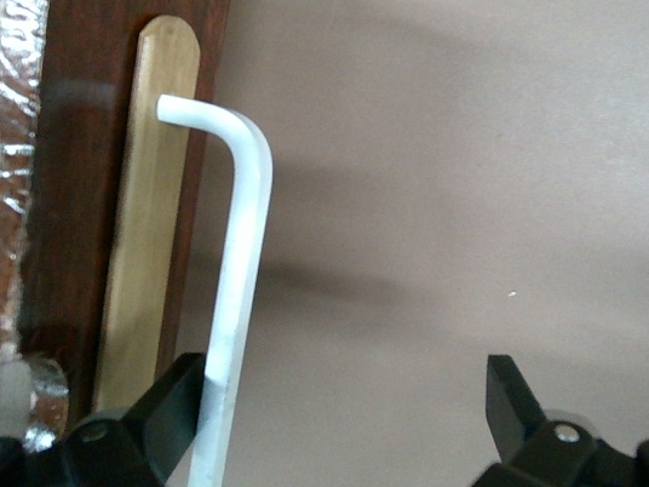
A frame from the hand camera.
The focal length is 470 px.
The handle at (235, 270) lies to the gripper's left.
In this image, the depth of the handle at (235, 270) is roughly 12.8 centimeters.
Measured in the wrist cam image, the handle at (235, 270)'s vertical distance from the end effector's aim line is 4.6 centimeters up.
